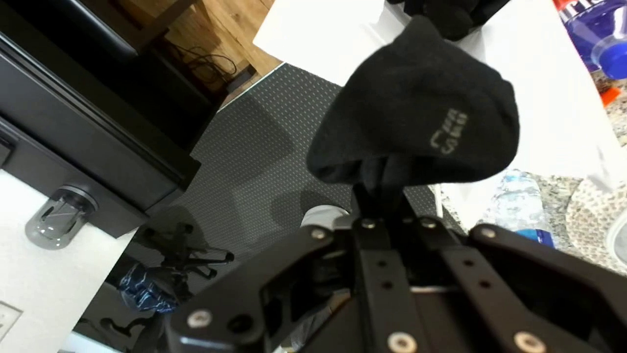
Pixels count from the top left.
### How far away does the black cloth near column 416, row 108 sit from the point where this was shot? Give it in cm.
Roughly 12.5 centimeters from the viewpoint.

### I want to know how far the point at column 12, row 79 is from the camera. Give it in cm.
Depth: 90.4 centimeters.

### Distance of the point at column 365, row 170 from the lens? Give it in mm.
139 millimeters from the camera.

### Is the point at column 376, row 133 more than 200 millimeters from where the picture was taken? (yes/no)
No

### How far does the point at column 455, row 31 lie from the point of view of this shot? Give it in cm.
Approximately 46.2 centimeters.

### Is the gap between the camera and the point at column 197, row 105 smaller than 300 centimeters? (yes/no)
Yes

